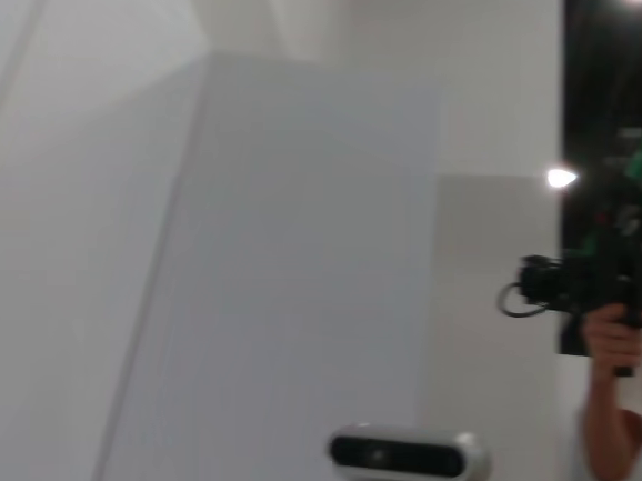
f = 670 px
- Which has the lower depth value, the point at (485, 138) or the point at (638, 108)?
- the point at (485, 138)
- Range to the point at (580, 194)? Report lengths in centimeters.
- around 500 cm
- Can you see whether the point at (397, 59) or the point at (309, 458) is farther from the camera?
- the point at (397, 59)
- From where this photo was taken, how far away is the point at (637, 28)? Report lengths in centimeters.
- around 372 cm
